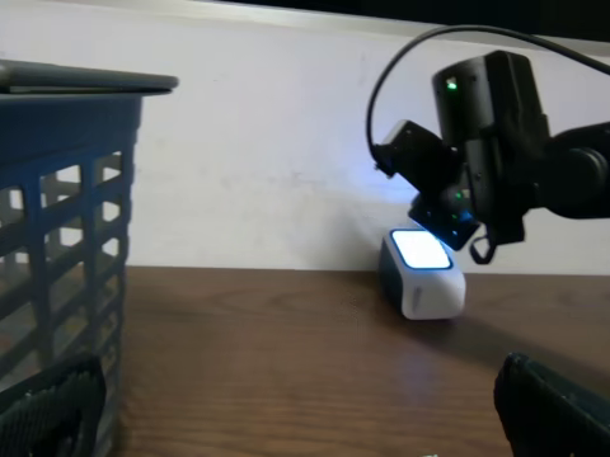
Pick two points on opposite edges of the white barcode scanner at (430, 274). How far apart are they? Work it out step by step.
True span: about 11.3 cm
Opposite edges: (379, 274), (463, 274)
Apparent span = 463 - 379 = 84 px
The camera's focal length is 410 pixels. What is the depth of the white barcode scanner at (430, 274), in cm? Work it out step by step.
Distance from the camera = focal length * true span / apparent span = 410 * 11.3 / 84 = 55.2 cm
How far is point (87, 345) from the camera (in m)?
0.206
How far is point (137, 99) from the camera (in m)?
0.207
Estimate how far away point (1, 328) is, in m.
0.150
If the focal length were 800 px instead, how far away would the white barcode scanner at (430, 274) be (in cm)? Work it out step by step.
Distance from the camera = focal length * true span / apparent span = 800 * 11.3 / 84 = 107.6 cm
